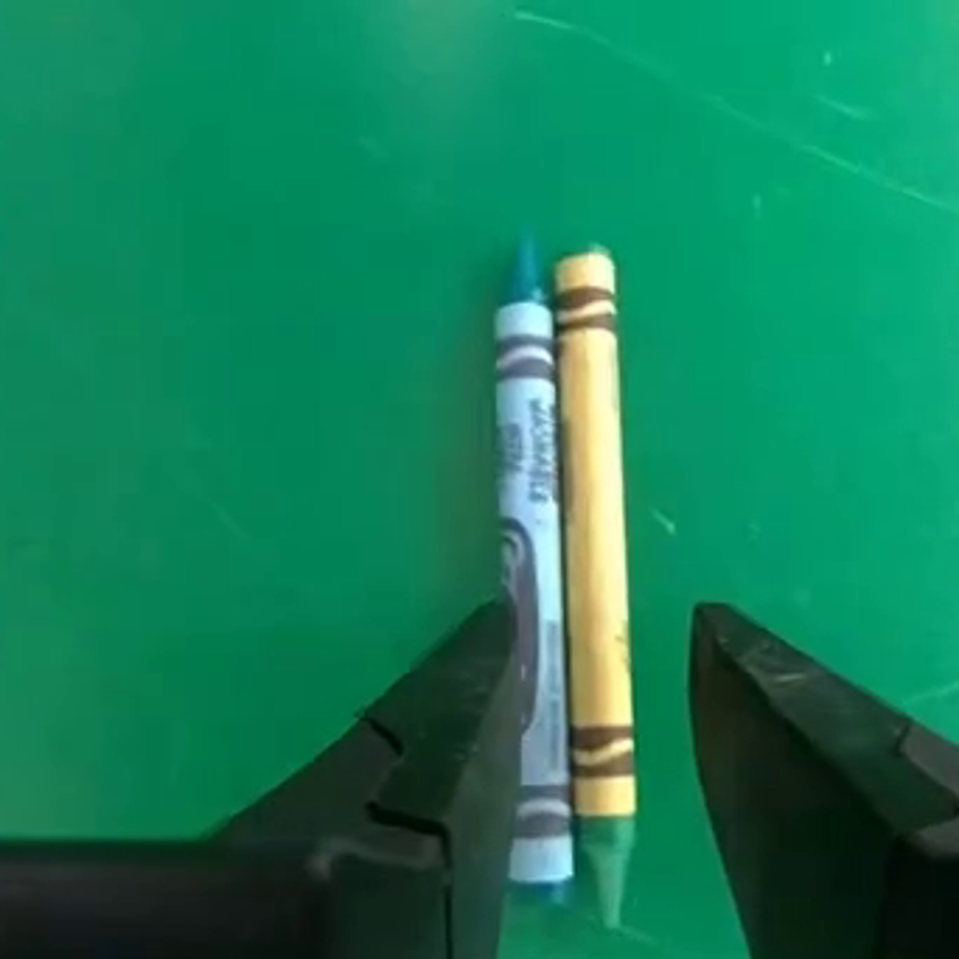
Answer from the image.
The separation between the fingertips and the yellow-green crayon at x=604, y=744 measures 15 mm.
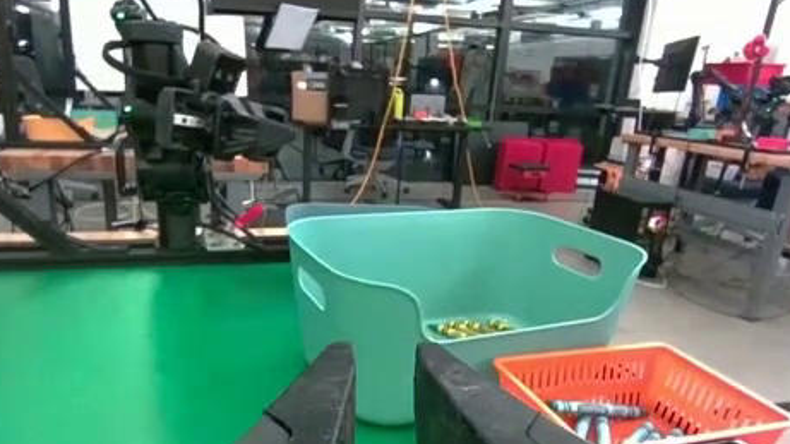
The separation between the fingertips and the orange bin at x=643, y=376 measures 391 mm.
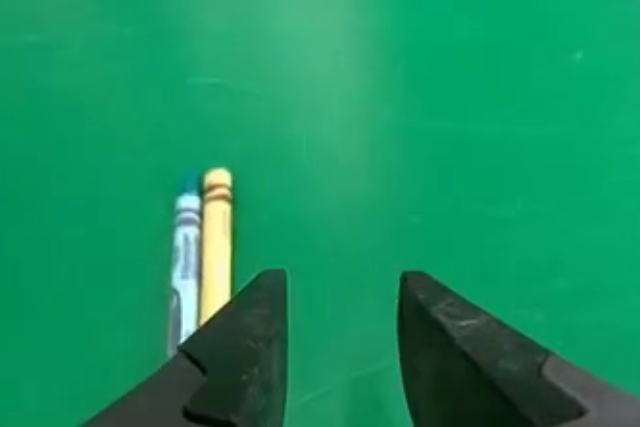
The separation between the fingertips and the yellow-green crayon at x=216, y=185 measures 95 mm.
